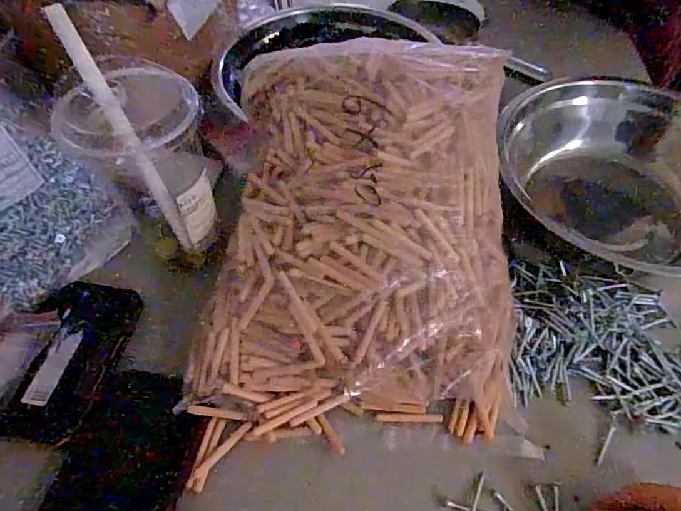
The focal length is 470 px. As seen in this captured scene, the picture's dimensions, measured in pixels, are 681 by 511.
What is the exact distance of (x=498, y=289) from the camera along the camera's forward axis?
366mm

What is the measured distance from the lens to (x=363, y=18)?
1.779 ft

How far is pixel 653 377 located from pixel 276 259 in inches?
12.14

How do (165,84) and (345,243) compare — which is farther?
(165,84)

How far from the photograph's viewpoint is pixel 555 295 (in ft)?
1.303

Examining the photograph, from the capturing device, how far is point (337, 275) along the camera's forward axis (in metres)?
0.342

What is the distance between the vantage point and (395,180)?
0.353 m

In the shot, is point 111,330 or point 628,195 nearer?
point 111,330

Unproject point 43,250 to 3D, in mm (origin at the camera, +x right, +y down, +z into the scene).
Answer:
(-232, -4, 386)

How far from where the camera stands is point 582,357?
0.365 metres

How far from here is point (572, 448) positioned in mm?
332

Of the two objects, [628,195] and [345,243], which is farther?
[628,195]

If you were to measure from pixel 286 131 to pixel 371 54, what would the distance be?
0.311ft

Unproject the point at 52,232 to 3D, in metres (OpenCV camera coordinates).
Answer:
(-0.225, -0.018, 0.387)

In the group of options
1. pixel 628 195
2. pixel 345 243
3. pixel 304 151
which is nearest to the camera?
pixel 345 243

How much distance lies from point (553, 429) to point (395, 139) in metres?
0.249

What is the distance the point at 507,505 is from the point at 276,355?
191 millimetres

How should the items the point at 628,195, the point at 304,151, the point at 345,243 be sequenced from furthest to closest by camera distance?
the point at 628,195 → the point at 304,151 → the point at 345,243

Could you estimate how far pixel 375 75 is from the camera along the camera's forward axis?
1.240ft

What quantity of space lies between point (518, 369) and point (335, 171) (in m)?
0.211

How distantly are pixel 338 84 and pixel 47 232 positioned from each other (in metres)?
0.255

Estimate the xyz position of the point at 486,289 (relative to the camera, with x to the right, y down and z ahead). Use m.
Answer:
(0.113, 0.026, 0.355)

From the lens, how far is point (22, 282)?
38.3 centimetres
